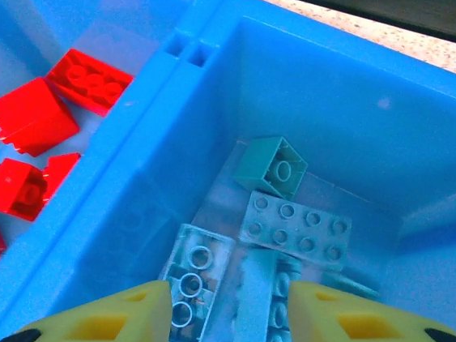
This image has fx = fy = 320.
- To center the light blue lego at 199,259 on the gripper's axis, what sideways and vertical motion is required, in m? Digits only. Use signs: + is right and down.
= (-0.017, 0.053)
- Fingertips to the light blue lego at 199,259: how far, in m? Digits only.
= 0.096
